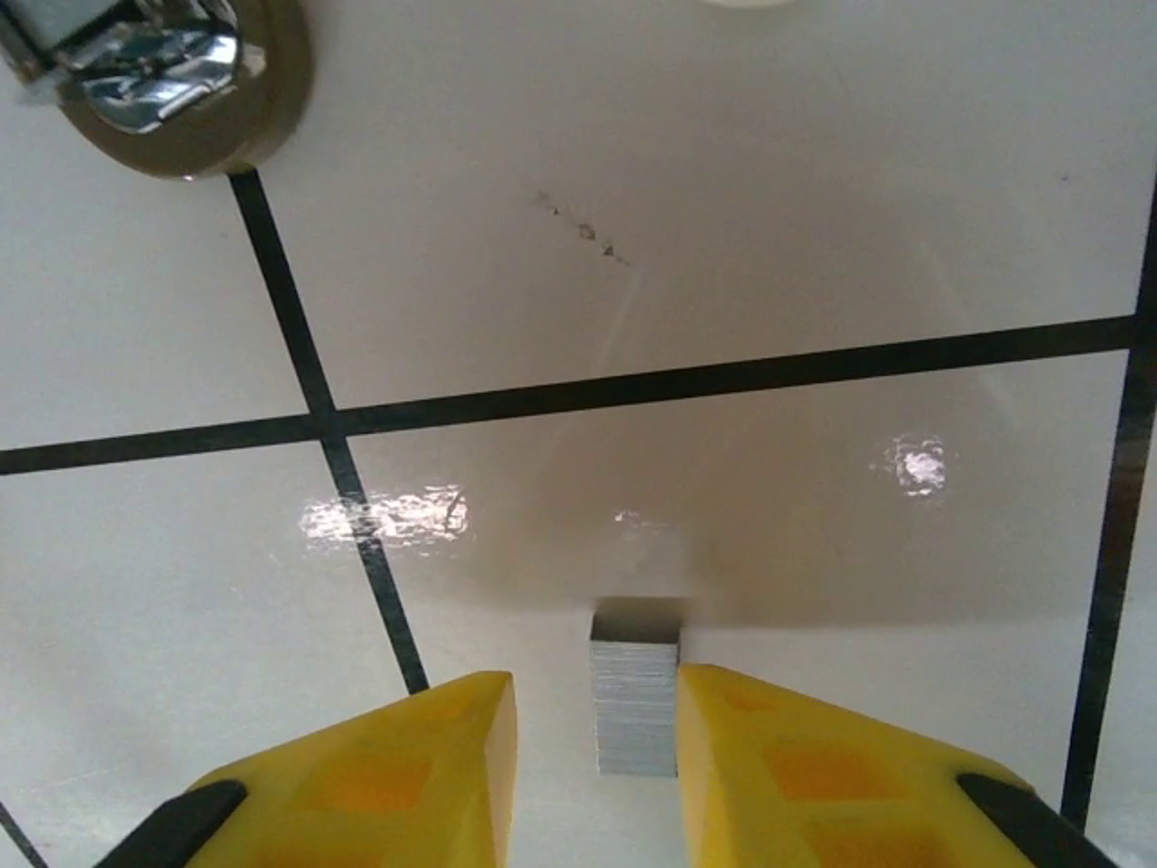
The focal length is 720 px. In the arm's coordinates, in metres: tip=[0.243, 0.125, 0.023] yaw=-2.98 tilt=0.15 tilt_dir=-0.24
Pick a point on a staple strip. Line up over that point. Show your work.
Staple strip: pixel (635, 695)
Where the gripper would land: (605, 636)
Offset right in the picture ≈ 0.004 m
Offset up in the picture ≈ -0.012 m
Picture right, in the arm's axes = (cos(yaw), sin(yaw)) = (cos(-2.98), sin(-2.98)) = (-0.987, -0.161)
Picture up, in the arm's axes = (-sin(yaw), cos(yaw)) = (0.161, -0.987)
Move = offset right × picture right + offset up × picture up = 0.004 × (-0.987, -0.161) + (-0.012) × (0.161, -0.987) = (-0.006, 0.011) m
New position = tip + move = (0.243, 0.125) + (-0.006, 0.011) = (0.237, 0.136) m
Length of the move = √((-0.006)² + 0.011²) = 0.013 m
Lined up to begin with (within 0.02 m)? 0.013 < 0.02, so yes
